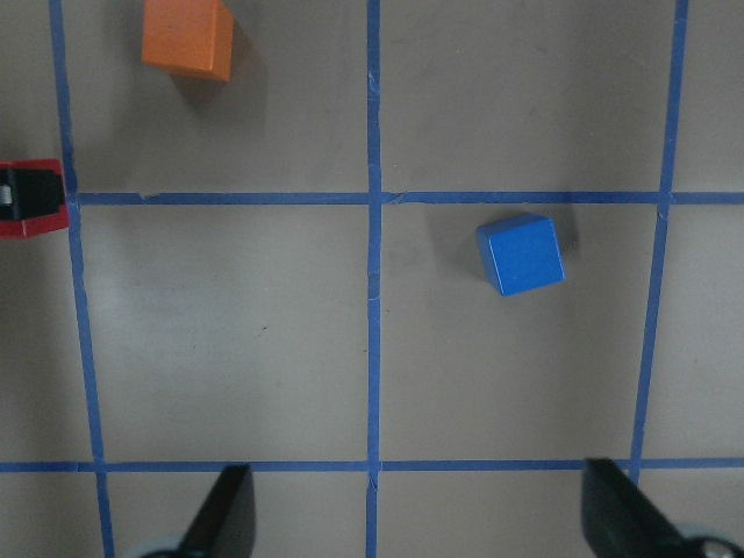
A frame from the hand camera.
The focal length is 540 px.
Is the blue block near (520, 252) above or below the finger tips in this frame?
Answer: Above.
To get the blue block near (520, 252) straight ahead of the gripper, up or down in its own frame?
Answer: Up.
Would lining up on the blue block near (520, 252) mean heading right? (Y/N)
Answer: Y
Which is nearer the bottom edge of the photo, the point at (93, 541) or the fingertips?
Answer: The point at (93, 541).
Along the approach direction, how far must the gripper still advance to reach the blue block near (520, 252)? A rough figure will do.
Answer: 25 cm.
